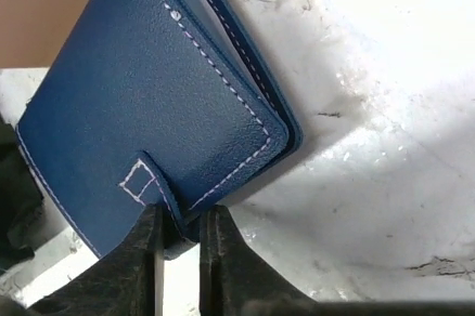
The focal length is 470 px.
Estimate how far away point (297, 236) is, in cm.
14.7
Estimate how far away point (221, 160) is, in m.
0.131
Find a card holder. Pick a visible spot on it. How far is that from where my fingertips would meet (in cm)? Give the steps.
Where the fingertips would meet: at (187, 214), depth ≈ 14.9 cm
Card holder: at (156, 123), depth ≈ 14.0 cm
Forward = object depth - fingertip depth = 14.0 - 14.9 = -0.9 cm
Right of the fingertips ≈ -0.9 cm
Down from the fingertips ≈ -2.8 cm
Distance = √(forward² + right² + down²) = √((-0.9)² + (-0.9)² + (-2.8)²) = 3.1 cm
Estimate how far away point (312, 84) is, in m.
0.136
